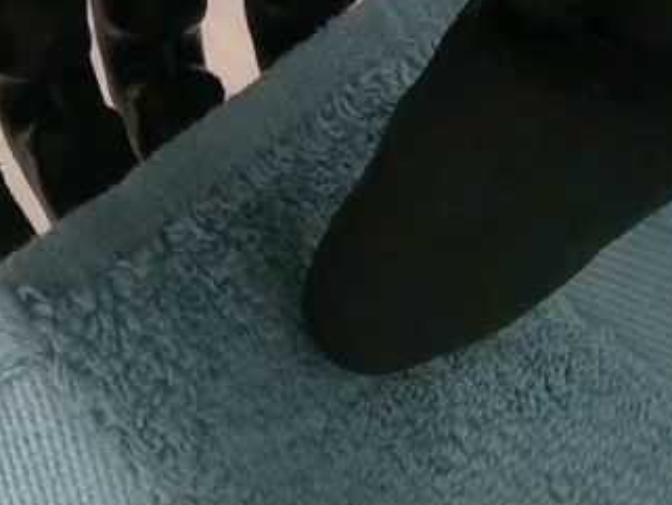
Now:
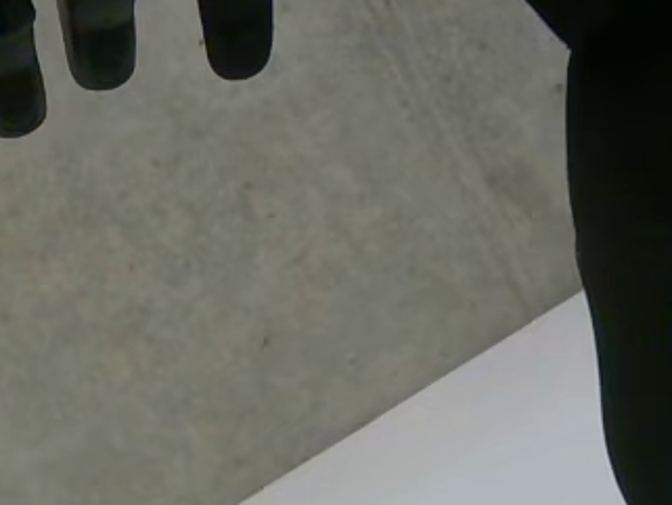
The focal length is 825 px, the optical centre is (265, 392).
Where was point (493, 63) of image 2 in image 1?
out of view
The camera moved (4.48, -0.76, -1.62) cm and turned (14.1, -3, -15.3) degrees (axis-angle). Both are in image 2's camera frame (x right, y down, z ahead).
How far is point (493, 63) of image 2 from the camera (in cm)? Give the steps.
Same point in image 1: out of view, so can't triangulate
Depth by eye ≈ 64.4 cm
